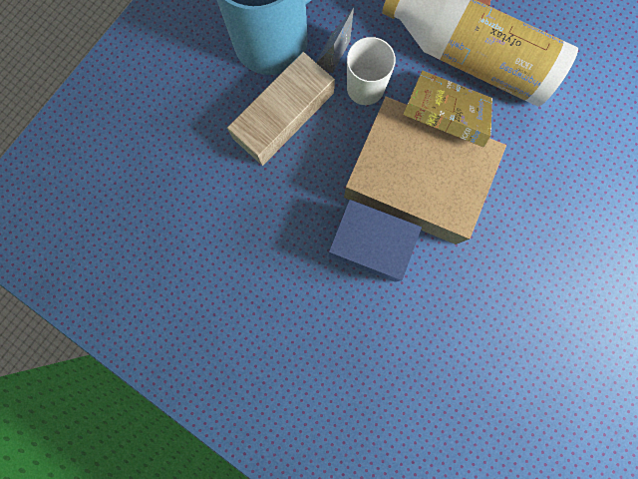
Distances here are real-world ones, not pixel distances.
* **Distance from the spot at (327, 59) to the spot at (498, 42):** 6.6 in
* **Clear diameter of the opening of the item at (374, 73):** 1.7 in
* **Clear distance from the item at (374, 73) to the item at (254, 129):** 0.5 in
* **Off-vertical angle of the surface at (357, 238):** 90 degrees
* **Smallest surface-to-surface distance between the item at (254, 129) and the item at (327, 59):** 0.4 in
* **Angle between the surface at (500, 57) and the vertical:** 45 degrees
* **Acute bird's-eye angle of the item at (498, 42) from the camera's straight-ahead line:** 58 degrees
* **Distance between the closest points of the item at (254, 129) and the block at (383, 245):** 3.8 in
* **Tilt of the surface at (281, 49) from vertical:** 0 degrees
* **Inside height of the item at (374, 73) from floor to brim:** 2.0 in
